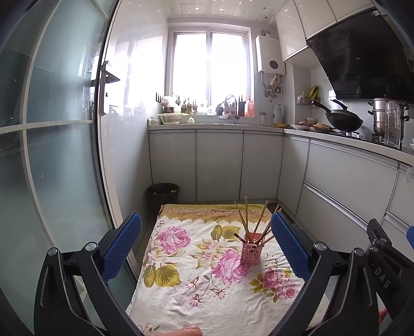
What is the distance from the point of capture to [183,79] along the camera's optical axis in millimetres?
1774

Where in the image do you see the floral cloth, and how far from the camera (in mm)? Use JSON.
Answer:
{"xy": [207, 284], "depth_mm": 409}

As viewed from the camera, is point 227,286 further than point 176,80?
No

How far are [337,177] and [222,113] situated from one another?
1425mm

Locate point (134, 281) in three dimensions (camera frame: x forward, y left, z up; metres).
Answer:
(0.517, 0.319, -0.496)

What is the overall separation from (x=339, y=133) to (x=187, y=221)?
1219 mm

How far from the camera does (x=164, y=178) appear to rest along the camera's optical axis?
1.375 meters

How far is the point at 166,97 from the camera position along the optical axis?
1667mm

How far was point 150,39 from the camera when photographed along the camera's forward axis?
0.973 m

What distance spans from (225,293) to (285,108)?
1.928 m

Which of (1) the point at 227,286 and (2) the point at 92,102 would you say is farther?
(1) the point at 227,286

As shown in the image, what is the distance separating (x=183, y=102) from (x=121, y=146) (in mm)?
1202

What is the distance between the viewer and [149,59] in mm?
1063

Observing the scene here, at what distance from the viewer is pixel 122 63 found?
0.629 metres

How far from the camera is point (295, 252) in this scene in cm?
7.3

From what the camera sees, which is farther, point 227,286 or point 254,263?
point 254,263

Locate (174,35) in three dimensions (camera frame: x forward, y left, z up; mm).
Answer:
(1565, 447, 1825)

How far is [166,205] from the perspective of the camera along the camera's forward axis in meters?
0.888
